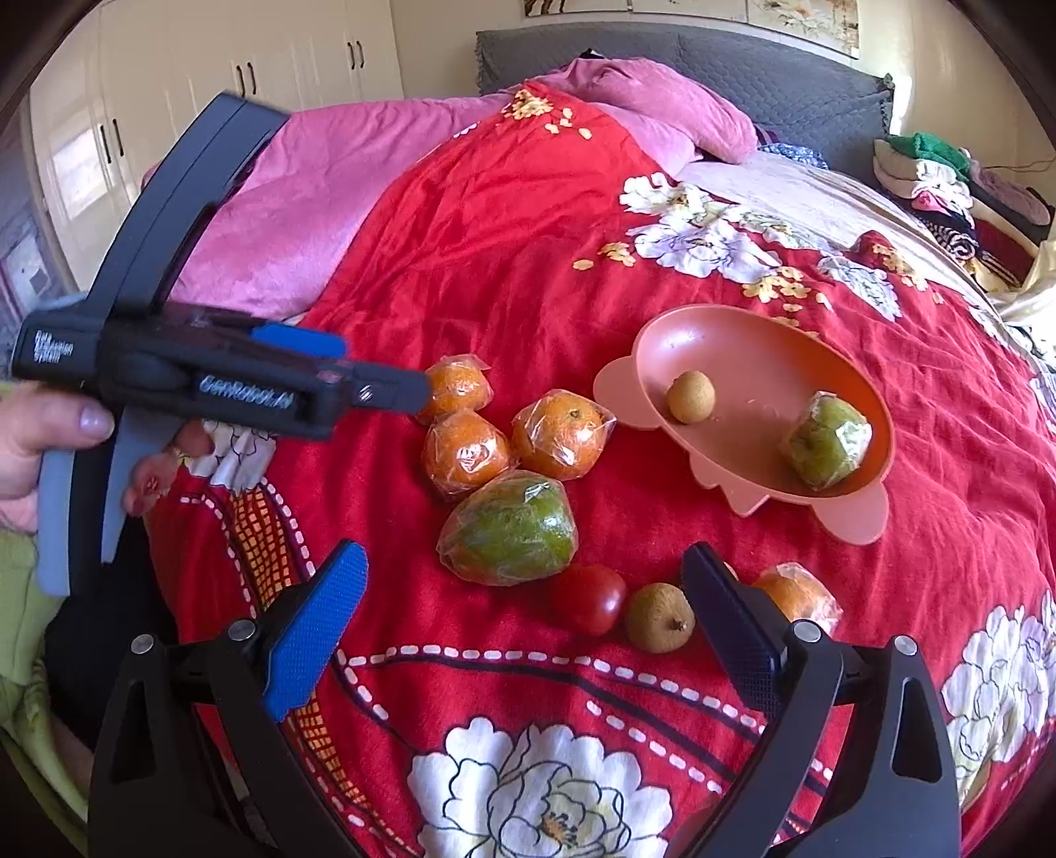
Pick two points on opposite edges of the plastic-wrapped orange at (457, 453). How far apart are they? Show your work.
Real size ≈ 3.6 cm
Opposite edges: (427, 473), (497, 429)
Size in the image = √((497 − 427)² + (473 − 429)²) = 83 px
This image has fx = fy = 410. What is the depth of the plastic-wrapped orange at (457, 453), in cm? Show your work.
Depth = focal length × real size ÷ size in the image = 410 × 3.6 ÷ 83 = 17.8 cm
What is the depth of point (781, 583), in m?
0.114
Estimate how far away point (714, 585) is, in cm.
8.9
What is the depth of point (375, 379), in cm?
14.7
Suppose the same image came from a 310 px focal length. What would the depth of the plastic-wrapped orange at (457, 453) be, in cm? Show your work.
Depth = focal length × real size ÷ size in the image = 310 × 3.6 ÷ 83 = 13.4 cm
